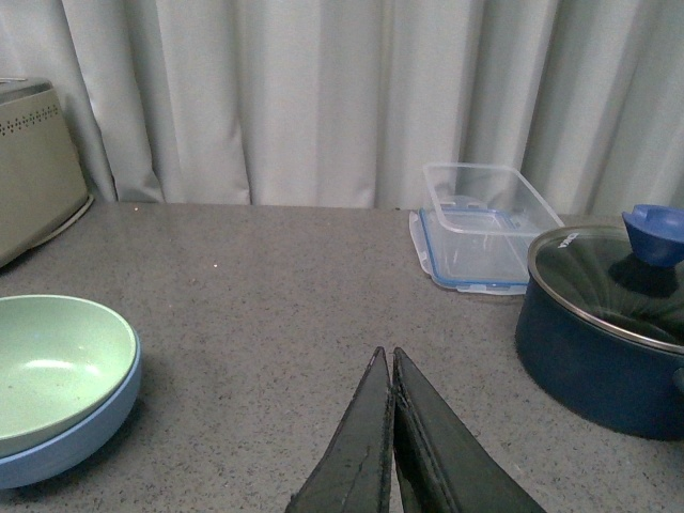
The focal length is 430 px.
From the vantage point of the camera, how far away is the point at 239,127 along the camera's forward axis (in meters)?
0.623

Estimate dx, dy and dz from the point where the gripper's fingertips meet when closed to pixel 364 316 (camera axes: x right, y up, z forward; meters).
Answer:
(0.015, -0.035, 0.343)

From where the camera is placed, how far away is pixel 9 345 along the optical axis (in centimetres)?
33.6

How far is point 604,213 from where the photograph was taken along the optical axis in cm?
71.3

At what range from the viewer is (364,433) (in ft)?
0.235

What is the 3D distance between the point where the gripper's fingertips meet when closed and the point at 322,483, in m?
0.041

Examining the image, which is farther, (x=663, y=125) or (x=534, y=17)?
(x=663, y=125)

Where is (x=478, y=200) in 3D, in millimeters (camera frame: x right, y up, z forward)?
(218, 99, 683)

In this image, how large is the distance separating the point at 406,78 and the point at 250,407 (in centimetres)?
47.9

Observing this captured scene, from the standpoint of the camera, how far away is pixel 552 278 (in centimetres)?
35.8

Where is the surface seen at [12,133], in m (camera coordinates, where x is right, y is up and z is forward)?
(-0.401, 0.156, 0.511)

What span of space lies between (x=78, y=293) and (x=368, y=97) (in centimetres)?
44.6

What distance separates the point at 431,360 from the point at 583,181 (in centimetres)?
45.7

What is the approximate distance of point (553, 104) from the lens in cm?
63.1

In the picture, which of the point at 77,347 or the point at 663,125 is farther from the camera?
the point at 663,125

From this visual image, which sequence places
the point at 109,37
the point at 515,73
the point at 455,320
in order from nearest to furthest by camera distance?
1. the point at 455,320
2. the point at 109,37
3. the point at 515,73

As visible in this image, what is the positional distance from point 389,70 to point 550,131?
0.270 m

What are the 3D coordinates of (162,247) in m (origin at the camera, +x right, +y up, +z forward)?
(-0.243, 0.020, 0.575)

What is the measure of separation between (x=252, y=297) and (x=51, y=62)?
17.44 inches

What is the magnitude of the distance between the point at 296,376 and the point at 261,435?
0.208 ft

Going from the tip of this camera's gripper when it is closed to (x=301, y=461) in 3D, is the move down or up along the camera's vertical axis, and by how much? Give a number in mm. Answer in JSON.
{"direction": "down", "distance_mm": 118}

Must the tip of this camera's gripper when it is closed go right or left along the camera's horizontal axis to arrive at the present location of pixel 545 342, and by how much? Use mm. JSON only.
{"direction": "right", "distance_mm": 158}

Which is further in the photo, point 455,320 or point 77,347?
point 455,320

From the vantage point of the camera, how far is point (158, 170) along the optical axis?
67.5cm

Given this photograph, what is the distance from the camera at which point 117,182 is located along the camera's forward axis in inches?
26.47

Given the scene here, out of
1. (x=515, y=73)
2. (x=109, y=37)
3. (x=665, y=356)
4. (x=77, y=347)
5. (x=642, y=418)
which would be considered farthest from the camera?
(x=515, y=73)

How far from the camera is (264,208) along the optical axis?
0.689 meters
